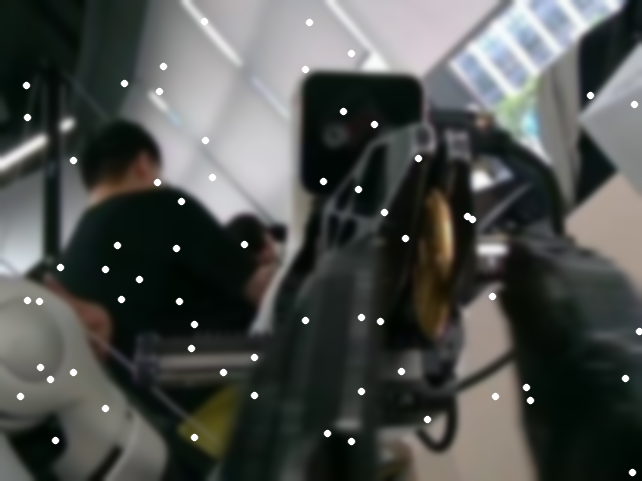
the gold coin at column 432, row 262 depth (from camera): 9.7 centimeters
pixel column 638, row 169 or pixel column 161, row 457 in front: pixel column 638, row 169
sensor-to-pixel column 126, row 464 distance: 31.3 centimeters
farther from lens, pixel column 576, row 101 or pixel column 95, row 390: pixel column 576, row 101
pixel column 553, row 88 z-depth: 99.4 centimeters
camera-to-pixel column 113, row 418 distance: 32.1 centimeters
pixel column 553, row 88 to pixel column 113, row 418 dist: 90.6 centimeters
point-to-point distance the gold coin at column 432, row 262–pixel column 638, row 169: 22.9 centimeters
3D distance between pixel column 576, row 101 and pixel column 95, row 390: 86.0 centimeters
